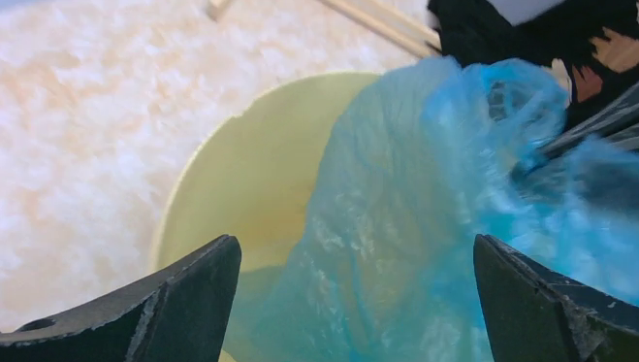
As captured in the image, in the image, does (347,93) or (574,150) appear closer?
(574,150)

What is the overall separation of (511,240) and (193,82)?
1.428ft

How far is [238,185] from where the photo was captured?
0.748 ft

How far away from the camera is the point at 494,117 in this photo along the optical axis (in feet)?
0.535

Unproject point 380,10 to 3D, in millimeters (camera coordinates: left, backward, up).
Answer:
(-88, -600, 244)

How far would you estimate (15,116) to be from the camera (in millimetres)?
428

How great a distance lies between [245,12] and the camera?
0.571 meters

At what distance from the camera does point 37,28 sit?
18.78 inches

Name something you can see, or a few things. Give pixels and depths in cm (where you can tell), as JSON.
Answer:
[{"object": "bag", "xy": [403, 250]}, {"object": "bin", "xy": [239, 183], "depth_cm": 23.0}]

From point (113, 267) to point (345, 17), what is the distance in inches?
17.79

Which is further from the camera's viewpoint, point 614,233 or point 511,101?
point 511,101

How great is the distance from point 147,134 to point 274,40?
212mm

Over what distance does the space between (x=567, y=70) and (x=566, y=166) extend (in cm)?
59.4

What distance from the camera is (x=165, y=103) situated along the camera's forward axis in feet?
1.572

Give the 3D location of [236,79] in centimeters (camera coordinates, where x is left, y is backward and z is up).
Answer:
(10.0, -52.0, 12.3)

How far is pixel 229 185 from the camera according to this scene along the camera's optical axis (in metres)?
0.223

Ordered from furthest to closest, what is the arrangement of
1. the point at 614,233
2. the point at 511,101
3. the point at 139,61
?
the point at 139,61 → the point at 511,101 → the point at 614,233

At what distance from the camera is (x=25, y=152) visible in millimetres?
416
